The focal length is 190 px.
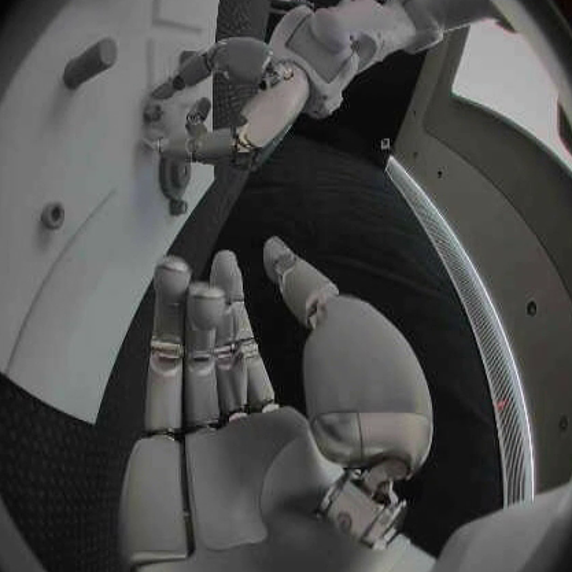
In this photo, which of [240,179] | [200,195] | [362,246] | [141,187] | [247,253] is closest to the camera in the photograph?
[141,187]

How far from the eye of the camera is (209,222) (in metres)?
0.401

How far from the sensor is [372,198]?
5.210 feet

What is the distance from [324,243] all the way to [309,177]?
729 mm

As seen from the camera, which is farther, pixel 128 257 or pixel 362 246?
pixel 362 246

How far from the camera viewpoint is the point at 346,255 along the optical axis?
1.025 m

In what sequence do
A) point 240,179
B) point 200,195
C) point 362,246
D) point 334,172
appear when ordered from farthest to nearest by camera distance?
1. point 334,172
2. point 362,246
3. point 240,179
4. point 200,195

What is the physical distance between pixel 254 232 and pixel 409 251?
45.86 inches

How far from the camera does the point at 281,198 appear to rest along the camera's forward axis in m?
1.215

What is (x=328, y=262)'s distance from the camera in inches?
37.75

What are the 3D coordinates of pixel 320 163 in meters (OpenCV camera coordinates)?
(0.353, -1.002, 1.714)

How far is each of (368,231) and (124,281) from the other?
1.364 metres

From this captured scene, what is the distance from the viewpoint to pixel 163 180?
17.8 centimetres

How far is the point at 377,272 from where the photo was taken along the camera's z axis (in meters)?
1.013

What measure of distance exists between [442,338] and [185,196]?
4.230 feet

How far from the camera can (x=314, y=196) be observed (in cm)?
131.8

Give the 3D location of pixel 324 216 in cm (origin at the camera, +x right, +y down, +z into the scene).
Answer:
(26.1, -38.2, 120.2)

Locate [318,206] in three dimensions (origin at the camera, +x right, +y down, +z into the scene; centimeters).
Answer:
(23.5, -45.5, 125.5)

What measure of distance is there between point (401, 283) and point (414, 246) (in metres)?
0.541

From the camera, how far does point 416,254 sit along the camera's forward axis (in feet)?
4.114

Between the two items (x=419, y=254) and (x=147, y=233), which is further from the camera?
(x=419, y=254)

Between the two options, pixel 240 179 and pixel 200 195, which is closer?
pixel 200 195

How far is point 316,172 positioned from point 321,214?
620 mm
